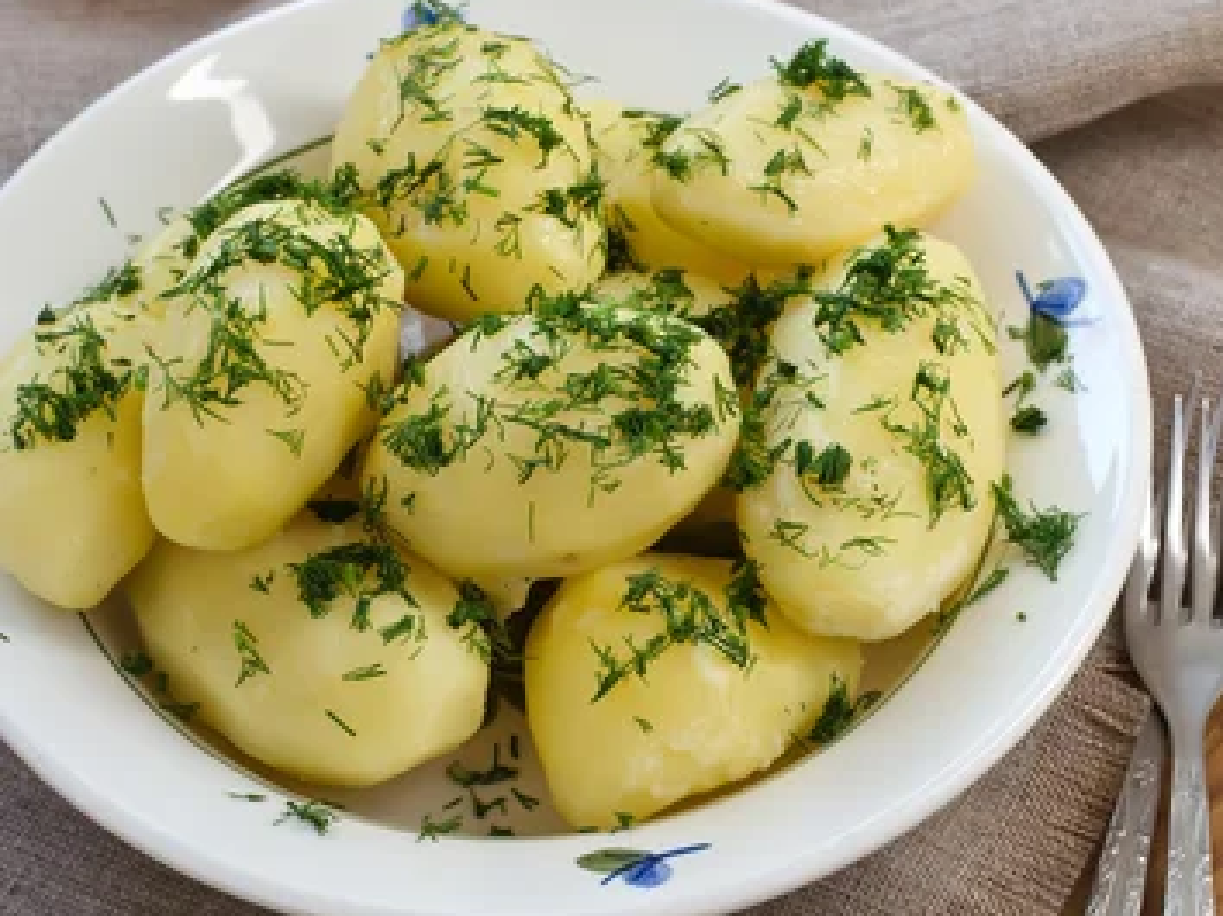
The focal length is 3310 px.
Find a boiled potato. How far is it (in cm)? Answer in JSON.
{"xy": [875, 440], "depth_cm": 53.9}
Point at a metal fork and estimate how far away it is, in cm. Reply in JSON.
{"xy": [1186, 689], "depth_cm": 60.4}
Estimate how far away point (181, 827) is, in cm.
53.5
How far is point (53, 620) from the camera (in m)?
0.565
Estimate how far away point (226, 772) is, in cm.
54.8
